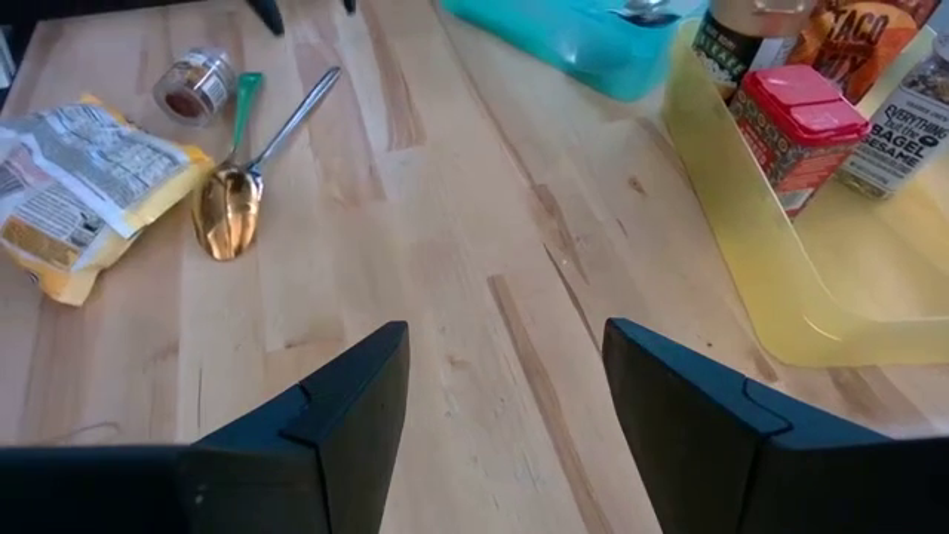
### When you look at this picture and think about how far things are from the camera, which would you say is nearer, the red-lidded tin seen at x=802, y=126 or the gold spoon seen at x=226, y=202?
the red-lidded tin

### What length does the small round spice jar seen at x=196, y=86 have?
63 millimetres

### How far would I have to move to get from the small round spice jar seen at x=196, y=86 to the gold spoon seen at x=226, y=202 in a straight line?
107 millimetres

### Looking at this photo, what's the depth of the small round spice jar seen at x=196, y=86?
352 millimetres

